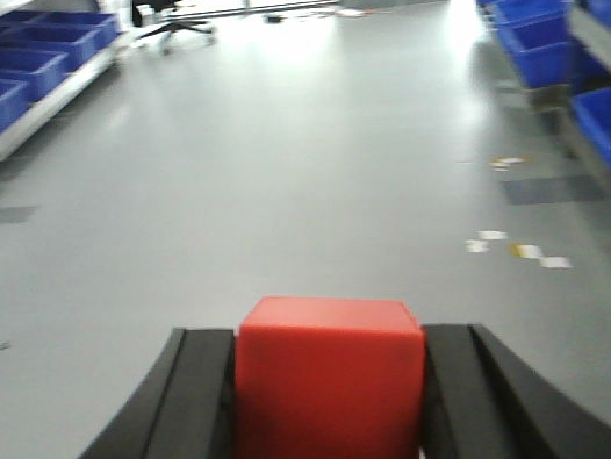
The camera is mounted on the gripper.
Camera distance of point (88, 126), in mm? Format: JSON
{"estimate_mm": 3012}

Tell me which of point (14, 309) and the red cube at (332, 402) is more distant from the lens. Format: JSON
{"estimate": "point (14, 309)"}

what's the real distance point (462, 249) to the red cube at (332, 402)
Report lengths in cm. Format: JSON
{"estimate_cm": 168.1}

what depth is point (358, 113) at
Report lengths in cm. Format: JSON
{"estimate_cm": 280.0}

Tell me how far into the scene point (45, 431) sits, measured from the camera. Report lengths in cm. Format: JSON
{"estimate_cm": 132.8}

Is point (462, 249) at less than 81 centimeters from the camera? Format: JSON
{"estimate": false}

